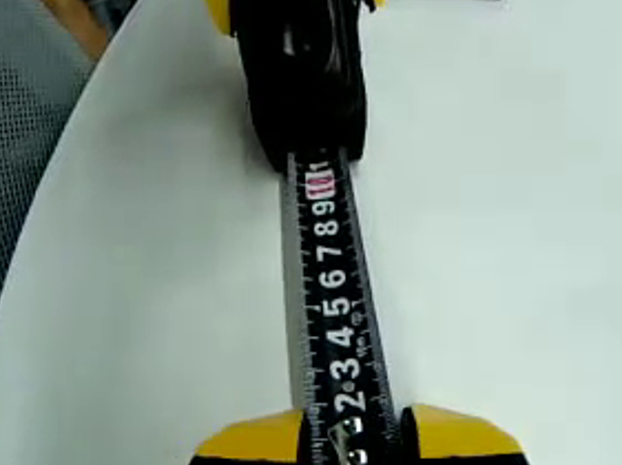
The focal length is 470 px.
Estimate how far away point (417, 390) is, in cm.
13.3
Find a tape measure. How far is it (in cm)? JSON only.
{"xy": [350, 412], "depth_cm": 11.5}
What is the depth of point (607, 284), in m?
0.153
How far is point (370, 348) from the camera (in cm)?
12.7
